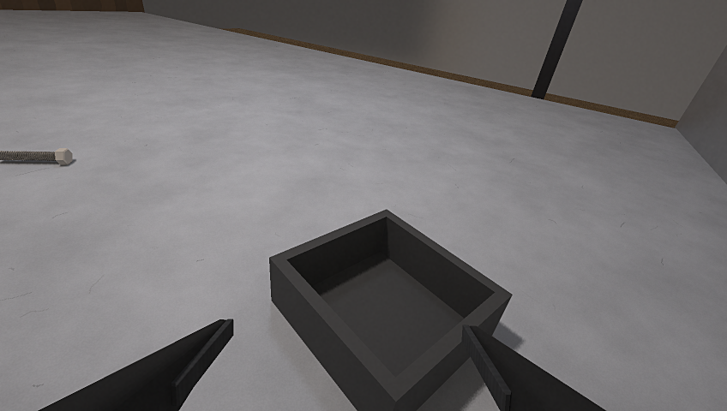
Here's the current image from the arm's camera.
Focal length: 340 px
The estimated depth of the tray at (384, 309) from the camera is twenty centimetres.
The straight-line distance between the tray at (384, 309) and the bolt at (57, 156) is thirty-one centimetres.
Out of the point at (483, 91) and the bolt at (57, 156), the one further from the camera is the point at (483, 91).
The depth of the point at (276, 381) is sixteen centimetres.
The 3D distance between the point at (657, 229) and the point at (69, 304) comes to forty-five centimetres.
